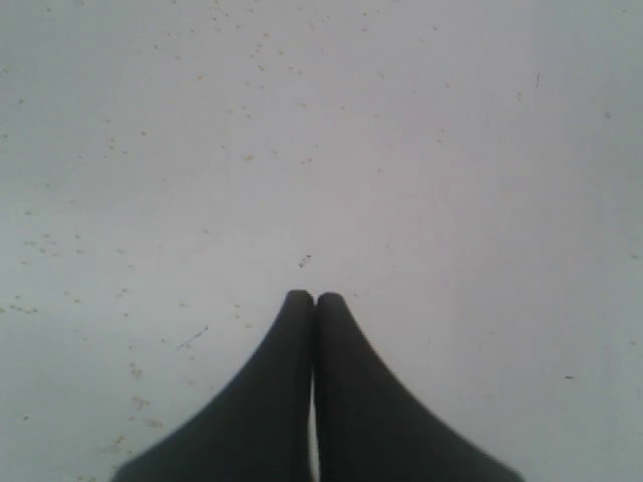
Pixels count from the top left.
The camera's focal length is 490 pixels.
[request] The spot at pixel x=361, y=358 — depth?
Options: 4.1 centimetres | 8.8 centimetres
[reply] 8.8 centimetres
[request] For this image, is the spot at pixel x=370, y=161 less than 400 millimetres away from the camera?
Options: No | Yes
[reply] Yes
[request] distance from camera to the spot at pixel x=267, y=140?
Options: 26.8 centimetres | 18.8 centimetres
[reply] 26.8 centimetres
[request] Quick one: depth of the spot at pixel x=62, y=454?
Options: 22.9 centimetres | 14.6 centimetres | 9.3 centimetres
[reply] 22.9 centimetres
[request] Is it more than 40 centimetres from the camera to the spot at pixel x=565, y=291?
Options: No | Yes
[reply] No
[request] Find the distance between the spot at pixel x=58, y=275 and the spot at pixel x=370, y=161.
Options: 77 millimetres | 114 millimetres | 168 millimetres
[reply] 168 millimetres
